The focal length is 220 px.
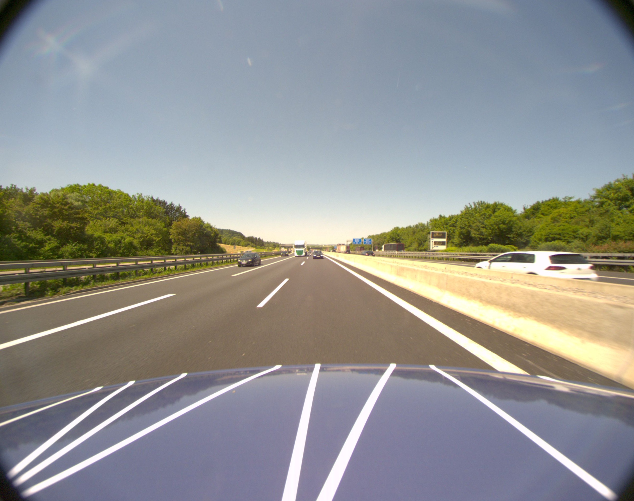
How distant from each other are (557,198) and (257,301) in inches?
2678

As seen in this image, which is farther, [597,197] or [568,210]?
[568,210]

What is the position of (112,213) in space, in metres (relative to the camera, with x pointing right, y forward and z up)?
(-45.27, 49.04, 8.76)

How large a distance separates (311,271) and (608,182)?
177 feet

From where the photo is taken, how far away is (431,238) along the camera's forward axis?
69.0 m

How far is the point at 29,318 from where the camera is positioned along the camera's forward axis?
6269mm

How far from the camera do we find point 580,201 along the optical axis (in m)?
39.7

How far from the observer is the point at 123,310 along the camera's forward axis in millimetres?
6779

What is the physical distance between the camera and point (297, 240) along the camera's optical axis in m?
56.5

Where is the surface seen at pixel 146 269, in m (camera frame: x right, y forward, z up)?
(-11.12, 14.38, -1.08)

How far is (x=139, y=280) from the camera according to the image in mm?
13257

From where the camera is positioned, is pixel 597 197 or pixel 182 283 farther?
pixel 597 197

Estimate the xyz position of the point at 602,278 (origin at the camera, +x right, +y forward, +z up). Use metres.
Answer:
(7.82, 6.13, -0.71)

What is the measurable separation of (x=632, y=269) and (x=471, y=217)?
2467 inches

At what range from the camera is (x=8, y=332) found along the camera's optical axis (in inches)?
203

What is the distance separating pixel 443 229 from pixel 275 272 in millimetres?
72006

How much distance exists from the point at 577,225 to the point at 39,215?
75.6m

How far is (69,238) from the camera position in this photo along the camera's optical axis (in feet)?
86.8

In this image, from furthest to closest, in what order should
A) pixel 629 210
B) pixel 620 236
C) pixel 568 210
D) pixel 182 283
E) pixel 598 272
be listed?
pixel 568 210 > pixel 629 210 > pixel 620 236 > pixel 182 283 > pixel 598 272

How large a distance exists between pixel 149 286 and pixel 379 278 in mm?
11927

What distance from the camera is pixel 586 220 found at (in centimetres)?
3622

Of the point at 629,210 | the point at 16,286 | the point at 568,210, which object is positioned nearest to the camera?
the point at 16,286

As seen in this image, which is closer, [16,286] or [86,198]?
[16,286]
